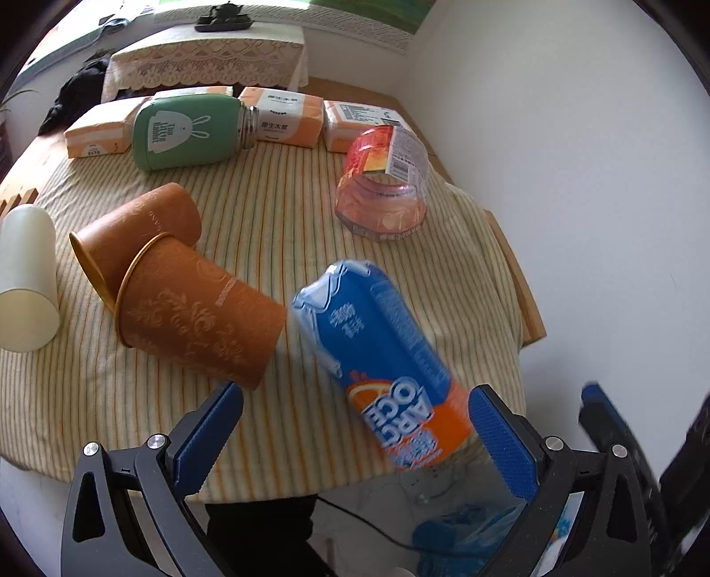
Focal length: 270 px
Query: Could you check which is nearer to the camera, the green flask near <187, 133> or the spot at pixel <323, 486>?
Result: Looks like the spot at pixel <323, 486>.
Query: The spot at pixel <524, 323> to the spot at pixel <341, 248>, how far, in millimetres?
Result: My estimate is 275 millimetres.
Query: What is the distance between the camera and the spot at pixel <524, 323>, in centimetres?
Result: Approximately 33.0 centimetres.
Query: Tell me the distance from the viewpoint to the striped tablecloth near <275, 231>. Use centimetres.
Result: Around 22.1 centimetres.
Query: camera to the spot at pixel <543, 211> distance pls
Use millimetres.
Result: 665 millimetres, roughly.
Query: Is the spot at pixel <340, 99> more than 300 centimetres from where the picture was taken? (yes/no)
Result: No.
